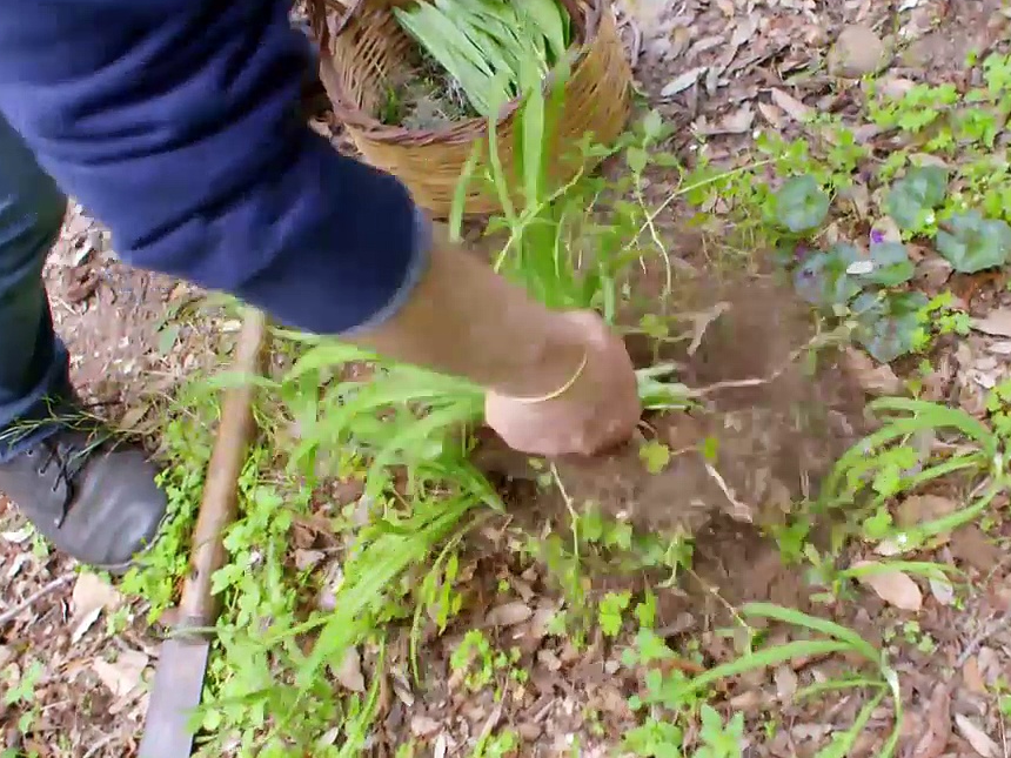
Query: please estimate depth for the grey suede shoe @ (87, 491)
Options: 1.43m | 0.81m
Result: 1.43m
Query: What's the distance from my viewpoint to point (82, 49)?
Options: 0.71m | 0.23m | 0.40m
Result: 0.71m
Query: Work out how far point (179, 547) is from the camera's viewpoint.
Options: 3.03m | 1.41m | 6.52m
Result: 1.41m
